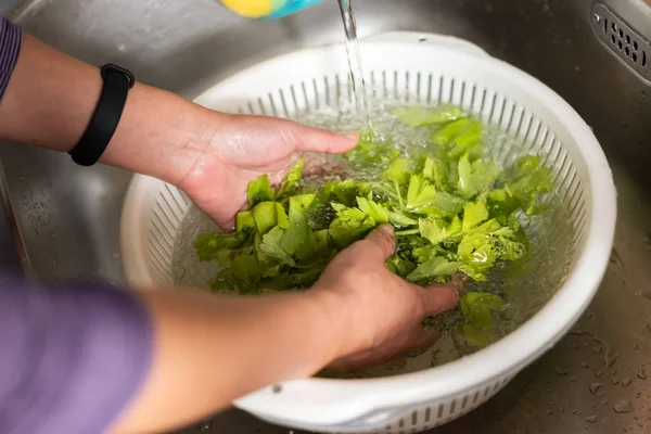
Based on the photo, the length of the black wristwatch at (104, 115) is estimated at 6.4 cm.
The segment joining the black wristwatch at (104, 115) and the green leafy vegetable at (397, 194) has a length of 19.6 cm.
